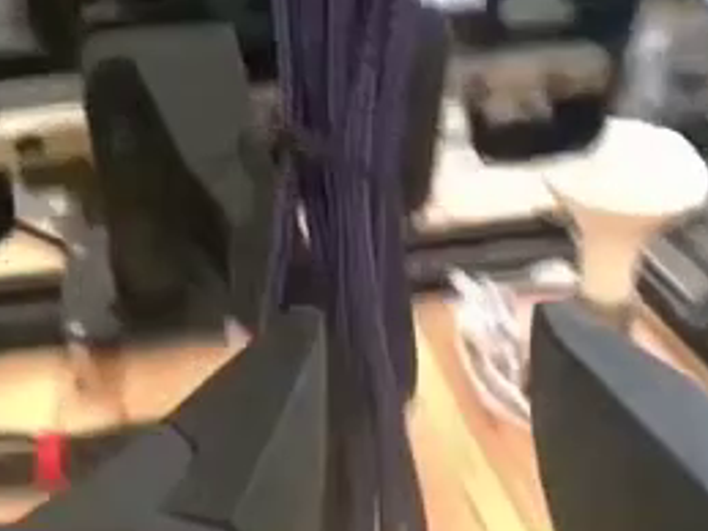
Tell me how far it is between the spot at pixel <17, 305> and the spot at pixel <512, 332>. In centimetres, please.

Somewhere around 34.5 centimetres.

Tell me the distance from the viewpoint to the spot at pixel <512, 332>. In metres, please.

I'd estimate 0.596 metres.

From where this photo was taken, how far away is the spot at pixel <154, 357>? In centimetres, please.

About 61.2 centimetres from the camera.

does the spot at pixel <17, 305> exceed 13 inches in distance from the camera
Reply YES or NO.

YES.

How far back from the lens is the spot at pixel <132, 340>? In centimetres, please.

The depth is 61.8 centimetres.

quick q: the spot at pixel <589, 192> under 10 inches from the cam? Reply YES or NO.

NO.

